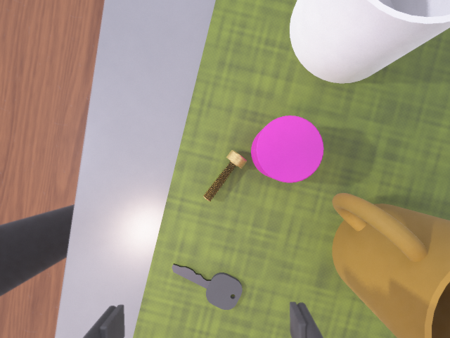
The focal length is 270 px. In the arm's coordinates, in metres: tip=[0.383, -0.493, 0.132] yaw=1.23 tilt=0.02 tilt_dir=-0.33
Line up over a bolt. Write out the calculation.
Bolt: pixel (225, 174)
Spot straight below the gripper: (219, 232)
Gap right in the picture ≈ 0.006 m
Gap up in the picture ≈ 0.049 m
Picture right, in the arm's axes = (cos(yaw), sin(yaw)) = (cos(1.23), sin(1.23)) = (0.334, 0.942)
Picture up, in the arm's axes = (-sin(yaw), cos(yaw)) = (-0.942, 0.334)
Move = gap right * picture right + gap up * picture up = 0.006 * (0.334, 0.942) + 0.049 * (-0.942, 0.334) = (-0.044, 0.022) m
Goal = tip + move = (0.383, -0.493) + (-0.044, 0.022) = (0.339, -0.471) m
Distance to move = sqrt((-0.044)^2 + 0.022^2) = 0.049 m
Lined up before the move (within 0.02 m)? 0.049 >= 0.02, so no
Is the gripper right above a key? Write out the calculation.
Key: pixel (214, 286)
Spot straight below the gripper: (219, 232)
Gap right in the picture ≈ -0.005 m
Gap up in the picture ≈ -0.043 m
Picture right, in the arm's axes = (cos(yaw), sin(yaw)) = (cos(1.23), sin(1.23)) = (0.334, 0.942)
Picture up, in the arm's axes = (-sin(yaw), cos(yaw)) = (-0.942, 0.334)
Move = gap right * picture right + gap up * picture up = -0.005 * (0.334, 0.942) + (-0.043) * (-0.942, 0.334) = (0.039, -0.019) m
Goal = tip + move = (0.383, -0.493) + (0.039, -0.019) = (0.422, -0.512) m
Distance to move = sqrt(0.039^2 + (-0.019)^2) = 0.043 m
Lined up (within 0.02 m)? 0.043 >= 0.02, so no
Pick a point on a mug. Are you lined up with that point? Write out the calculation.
Mug: pixel (394, 272)
Spot straight below the gripper: (219, 232)
Gap right in the picture ≈ 0.095 m
Gap up in the picture ≈ -0.001 m
Picture right, in the arm's axes = (cos(yaw), sin(yaw)) = (cos(1.23), sin(1.23)) = (0.334, 0.942)
Picture up, in the arm's axes = (-sin(yaw), cos(yaw)) = (-0.942, 0.334)
Move = gap right * picture right + gap up * picture up = 0.095 * (0.334, 0.942) + (-0.001) * (-0.942, 0.334) = (0.033, 0.089) m
Goal = tip + move = (0.383, -0.493) + (0.033, 0.089) = (0.416, -0.404) m
Distance to move = sqrt(0.033^2 + 0.089^2) = 0.095 m
Lined up (within 0.02 m)? 0.095 >= 0.02, so no
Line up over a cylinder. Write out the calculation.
Cylinder: pixel (287, 149)
Spot straight below the gripper: (219, 232)
Gap right in the picture ≈ 0.047 m
Gap up in the picture ≈ 0.065 m
Picture right, in the arm's axes = (cos(yaw), sin(yaw)) = (cos(1.23), sin(1.23)) = (0.334, 0.942)
Picture up, in the arm's axes = (-sin(yaw), cos(yaw)) = (-0.942, 0.334)
Move = gap right * picture right + gap up * picture up = 0.047 * (0.334, 0.942) + 0.065 * (-0.942, 0.334) = (-0.046, 0.066) m
Goal = tip + move = (0.383, -0.493) + (-0.046, 0.066) = (0.337, -0.427) m
Distance to move = sqrt((-0.046)^2 + 0.066^2) = 0.080 m
Lined up before the move (within 0.02 m)? 0.080 >= 0.02, so no
